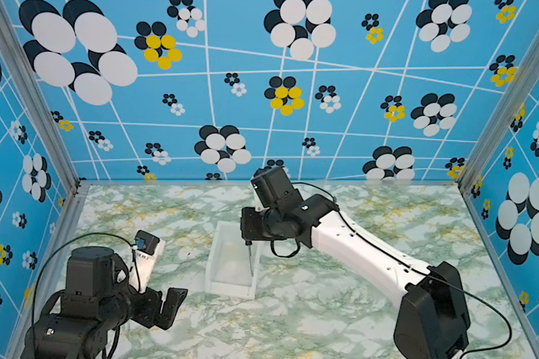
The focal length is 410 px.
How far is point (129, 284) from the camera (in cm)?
65.0
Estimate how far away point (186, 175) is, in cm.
125.6
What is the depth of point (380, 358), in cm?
89.3
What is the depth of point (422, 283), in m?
0.549
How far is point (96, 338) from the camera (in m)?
0.517
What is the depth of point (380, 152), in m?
1.188
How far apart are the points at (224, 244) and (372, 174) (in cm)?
51.4
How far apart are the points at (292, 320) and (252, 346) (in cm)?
11.3
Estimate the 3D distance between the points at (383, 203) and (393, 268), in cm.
65.0
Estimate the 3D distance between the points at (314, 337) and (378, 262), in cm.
40.5
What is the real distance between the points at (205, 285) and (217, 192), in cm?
34.6
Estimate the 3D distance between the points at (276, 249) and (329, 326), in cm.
24.6
